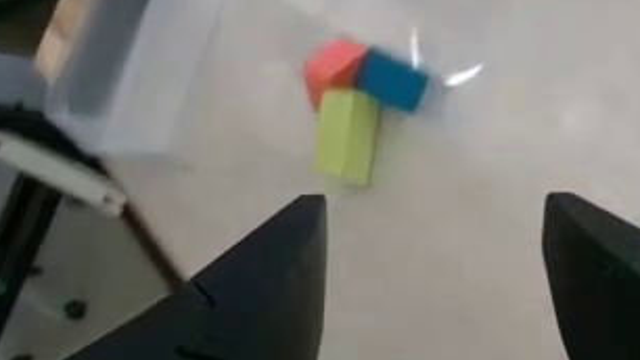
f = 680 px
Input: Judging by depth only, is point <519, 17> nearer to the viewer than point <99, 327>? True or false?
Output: true
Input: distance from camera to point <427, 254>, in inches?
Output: 17.1
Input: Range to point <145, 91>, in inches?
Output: 24.9
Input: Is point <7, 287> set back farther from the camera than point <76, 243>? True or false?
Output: false
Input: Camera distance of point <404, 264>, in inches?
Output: 17.6
